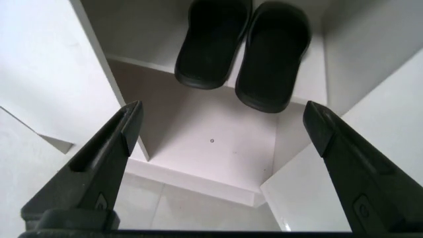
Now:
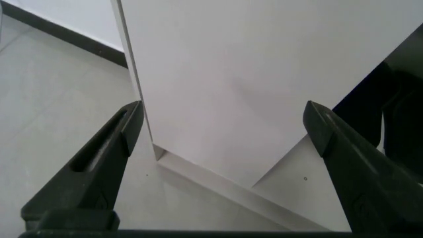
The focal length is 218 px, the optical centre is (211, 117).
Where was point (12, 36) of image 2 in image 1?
out of view
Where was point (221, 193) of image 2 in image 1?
[139, 178]
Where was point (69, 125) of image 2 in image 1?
out of view
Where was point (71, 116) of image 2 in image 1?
out of view
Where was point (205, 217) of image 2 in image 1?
[121, 207]
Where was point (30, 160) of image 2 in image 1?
out of view
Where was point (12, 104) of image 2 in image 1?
out of view
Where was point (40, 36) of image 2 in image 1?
out of view
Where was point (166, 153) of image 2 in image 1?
[73, 146]
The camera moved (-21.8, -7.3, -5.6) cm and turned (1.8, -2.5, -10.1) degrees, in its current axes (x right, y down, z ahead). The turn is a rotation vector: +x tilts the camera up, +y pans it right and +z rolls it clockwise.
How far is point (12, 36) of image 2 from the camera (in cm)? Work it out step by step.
Match in image 1: out of view, so can't triangulate
Depth: about 85.0 cm
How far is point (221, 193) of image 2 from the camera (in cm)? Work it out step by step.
Match in image 1: (139, 178)
Lens distortion: small
Corrected for the turn = (139, 178) rotated by (-1.8, 2.5, 10.1) degrees = (139, 172)
Disparity in x = 139 - 221 = -82 px
Pixels from centre = 139 - 211 = -72 px
Depth = (focal length * move right - pixels from centre * move ahead) / disparity = (218 * (-21.8) - (-72) * (-5.6)) / (-82) = (-4752.4 - 403.2) / (-82) = -5155.6 / (-82) = 62.9 cm
